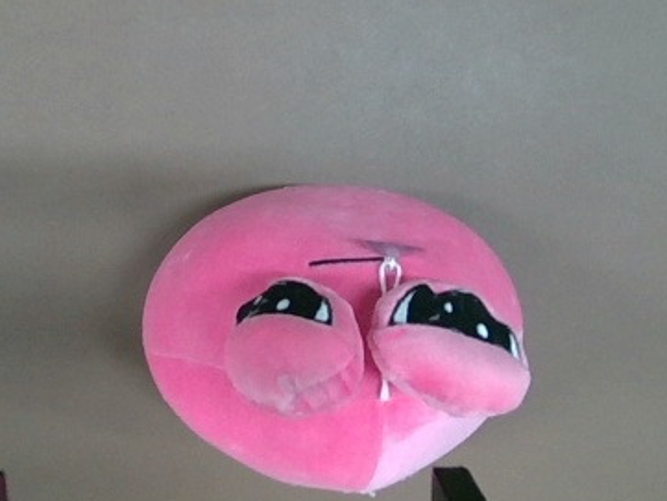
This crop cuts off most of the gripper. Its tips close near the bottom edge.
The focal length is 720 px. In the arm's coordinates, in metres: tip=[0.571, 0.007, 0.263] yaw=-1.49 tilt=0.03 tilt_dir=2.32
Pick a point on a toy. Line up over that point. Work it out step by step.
Toy: at (331, 331)
Spot straight below the gripper: (240, 362)
Offset right in the picture: about 0.032 m
Offset up in the picture: about 0.010 m
Picture right, in the arm's axes = (cos(yaw), sin(yaw)) = (cos(-1.49), sin(-1.49)) = (0.081, -0.997)
Picture up, in the arm's axes = (-sin(yaw), cos(yaw)) = (0.997, 0.081)
Move = offset right * picture right + offset up * picture up = 0.032 * (0.081, -0.997) + 0.010 * (0.997, 0.081) = (0.013, -0.031) m
Goal = tip + move = (0.571, 0.007) + (0.013, -0.031) = (0.584, -0.024) m
Distance to move = sqrt(0.013^2 + (-0.031)^2) = 0.034 m
Lined up to begin with (within 0.02 m)? 0.034 >= 0.02, so no
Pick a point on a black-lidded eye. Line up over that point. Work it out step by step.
Black-lidded eye: at (291, 298)
Spot straight below the gripper: (240, 362)
Offset right in the picture: about 0.018 m
Offset up in the picture: about 0.018 m
Picture right, in the arm's axes = (cos(yaw), sin(yaw)) = (cos(-1.49), sin(-1.49)) = (0.081, -0.997)
Picture up, in the arm's axes = (-sin(yaw), cos(yaw)) = (0.997, 0.081)
Move = offset right * picture right + offset up * picture up = 0.018 * (0.081, -0.997) + 0.018 * (0.997, 0.081) = (0.019, -0.016) m
Goal = tip + move = (0.571, 0.007) + (0.019, -0.016) = (0.590, -0.009) m
Distance to move = sqrt(0.019^2 + (-0.016)^2) = 0.025 m
Lined up to begin with (within 0.02 m)? 0.025 >= 0.02, so no
